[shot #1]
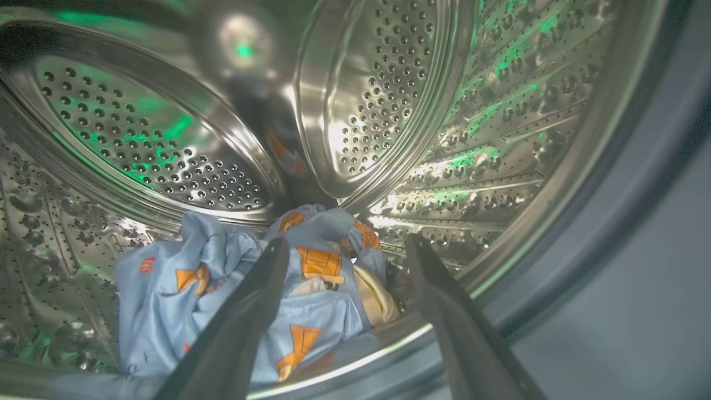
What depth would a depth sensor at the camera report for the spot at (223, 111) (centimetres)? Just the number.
32.0
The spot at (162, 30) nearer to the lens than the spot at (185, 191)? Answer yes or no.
yes
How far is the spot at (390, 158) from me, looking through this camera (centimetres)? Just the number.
37.6
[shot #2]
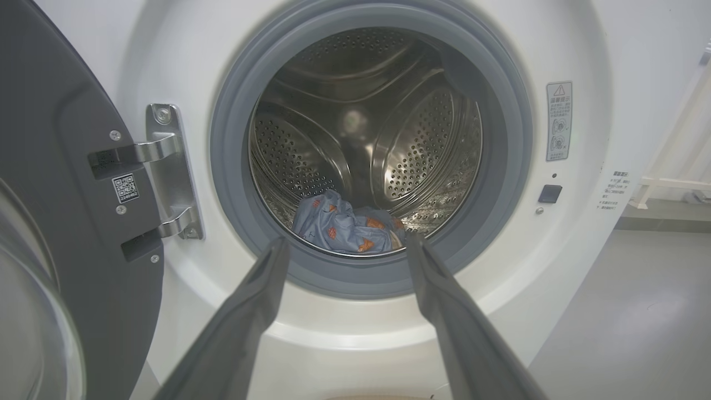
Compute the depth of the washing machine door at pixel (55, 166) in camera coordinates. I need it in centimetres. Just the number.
16.3
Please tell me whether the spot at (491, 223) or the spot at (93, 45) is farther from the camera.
spot at (491, 223)
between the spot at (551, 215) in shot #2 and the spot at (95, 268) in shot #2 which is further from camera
spot at (551, 215) in shot #2
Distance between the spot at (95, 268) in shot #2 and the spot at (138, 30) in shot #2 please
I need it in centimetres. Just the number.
18.0
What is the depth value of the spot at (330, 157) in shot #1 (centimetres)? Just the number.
37.1
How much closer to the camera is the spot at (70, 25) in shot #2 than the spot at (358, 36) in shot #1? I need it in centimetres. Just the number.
11.5
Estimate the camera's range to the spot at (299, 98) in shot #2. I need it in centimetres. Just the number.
55.1
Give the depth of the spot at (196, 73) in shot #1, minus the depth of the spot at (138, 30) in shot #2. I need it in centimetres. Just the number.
9.3
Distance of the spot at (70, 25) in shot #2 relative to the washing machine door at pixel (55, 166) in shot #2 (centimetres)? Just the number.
11.1
